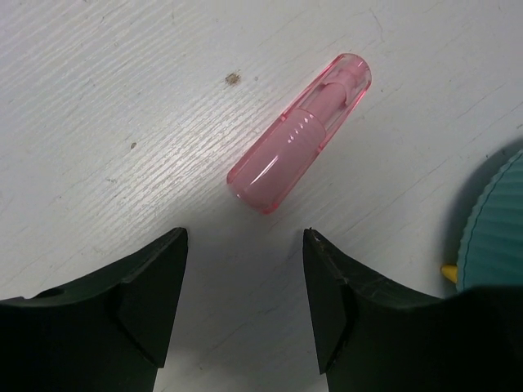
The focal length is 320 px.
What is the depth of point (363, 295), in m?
0.07
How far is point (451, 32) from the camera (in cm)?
15.7
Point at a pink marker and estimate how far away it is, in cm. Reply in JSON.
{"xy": [276, 161], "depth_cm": 14.3}
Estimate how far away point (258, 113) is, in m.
0.15
